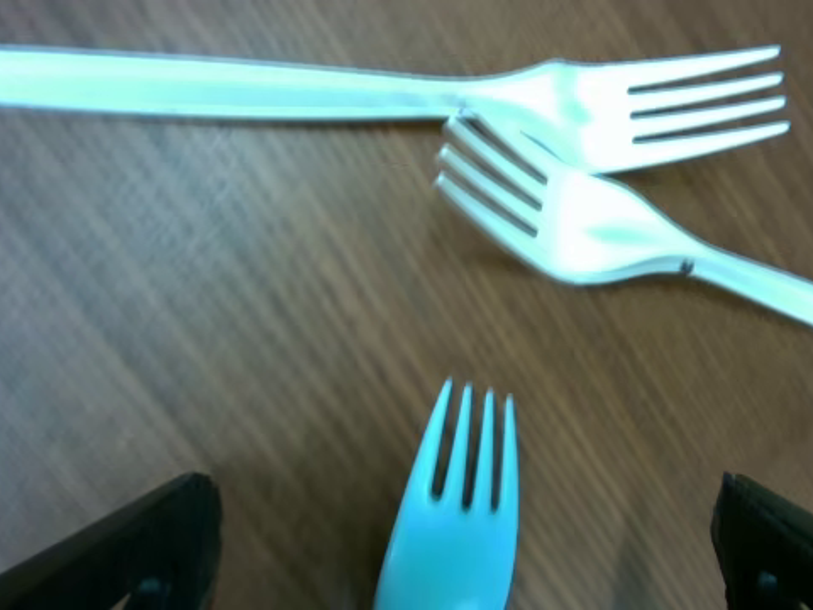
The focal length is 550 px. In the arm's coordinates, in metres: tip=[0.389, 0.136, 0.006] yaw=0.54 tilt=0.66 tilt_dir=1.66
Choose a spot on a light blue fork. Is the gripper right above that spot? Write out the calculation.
Light blue fork: pixel (449, 565)
Going straight down, the gripper lands at: (443, 488)
Gap right in the image ≈ 0.000 m
Gap up in the image ≈ -0.013 m
Image right, in the arm's axes = (cos(yaw), sin(yaw)) = (cos(0.54), sin(0.54)) = (0.858, 0.514)
Image up, in the arm's axes = (-sin(yaw), cos(yaw)) = (-0.514, 0.858)
Move = gap right × image right + gap up × image up = 0.000 × (0.858, 0.514) + (-0.013) × (-0.514, 0.858) = (0.007, -0.011) m
Goal = tip + move = (0.389, 0.136) + (0.007, -0.011) = (0.396, 0.125) m
Length of the move = √(0.007² + (-0.011)²) = 0.013 m
Lined up (within 0.02 m)? 0.013 < 0.02, so yes
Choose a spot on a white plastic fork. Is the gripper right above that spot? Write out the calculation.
White plastic fork: pixel (588, 109)
Going straight down, the gripper lands at: (443, 488)
Gap right in the image ≈ 0.036 m
Gap up in the image ≈ 0.085 m
Image right, in the arm's axes = (cos(yaw), sin(yaw)) = (cos(0.54), sin(0.54)) = (0.858, 0.514)
Image up, in the arm's axes = (-sin(yaw), cos(yaw)) = (-0.514, 0.858)
Move = gap right × image right + gap up × image up = 0.036 × (0.858, 0.514) + 0.085 × (-0.514, 0.858) = (-0.013, 0.091) m
Goal = tip + move = (0.389, 0.136) + (-0.013, 0.091) = (0.376, 0.227) m
Length of the move = √((-0.013)² + 0.091²) = 0.092 m
Lined up (within 0.02 m)? 0.092 ≥ 0.02, so no
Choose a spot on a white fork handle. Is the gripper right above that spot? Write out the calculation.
White fork handle: pixel (56, 78)
Going straight down, the gripper lands at: (443, 488)
Gap right in the image ≈ -0.073 m
Gap up in the image ≈ 0.074 m
Image right, in the arm's axes = (cos(yaw), sin(yaw)) = (cos(0.54), sin(0.54)) = (0.858, 0.514)
Image up, in the arm's axes = (-sin(yaw), cos(yaw)) = (-0.514, 0.858)
Move = gap right × image right + gap up × image up = -0.073 × (0.858, 0.514) + 0.074 × (-0.514, 0.858) = (-0.101, 0.026) m
Goal = tip + move = (0.389, 0.136) + (-0.101, 0.026) = (0.288, 0.162) m
Length of the move = √((-0.101)² + 0.026²) = 0.104 m
Lined up (within 0.02 m)? 0.104 ≥ 0.02, so no
